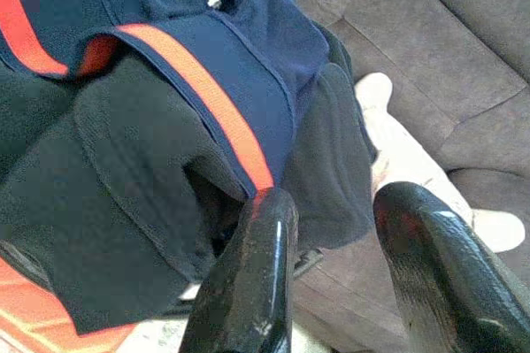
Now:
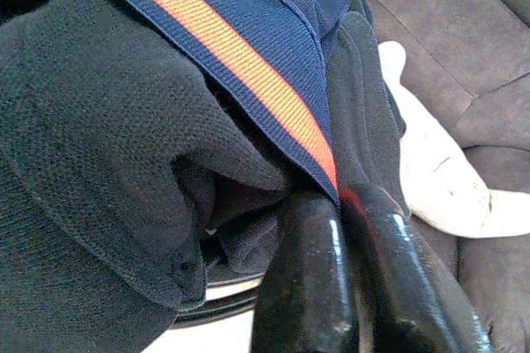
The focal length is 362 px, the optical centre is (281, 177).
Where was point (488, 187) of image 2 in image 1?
[471, 206]
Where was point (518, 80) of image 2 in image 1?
[496, 107]
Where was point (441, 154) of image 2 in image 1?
[424, 175]
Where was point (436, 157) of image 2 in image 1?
[420, 178]
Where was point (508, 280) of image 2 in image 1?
hidden
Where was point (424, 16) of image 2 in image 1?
[407, 50]
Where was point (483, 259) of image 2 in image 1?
hidden
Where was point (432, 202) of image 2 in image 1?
hidden
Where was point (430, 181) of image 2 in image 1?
hidden
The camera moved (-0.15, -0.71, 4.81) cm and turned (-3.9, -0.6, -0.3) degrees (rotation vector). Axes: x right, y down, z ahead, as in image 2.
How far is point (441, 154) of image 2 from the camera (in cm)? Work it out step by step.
Match in image 1: (424, 175)
Lens distortion: small
Without the rotation = (424, 175) rotated by (3.9, 0.6, 0.3) degrees = (429, 151)
Shift in x = 429 − 441 = -12 px
Pixels from centre = 429 − 281 = 148 px
Depth = (focal length × move right − pixels from centre × move ahead) / shift = (362 × (-0.15) − 148 × 4.81) / (-12) = (-54.3 − 711.88) / (-12) = -766.18 / (-12) = 63.8 cm
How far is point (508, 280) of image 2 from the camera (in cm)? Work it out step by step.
Match in image 1: hidden, so can't triangulate
Estimated depth ≈ 65.6 cm
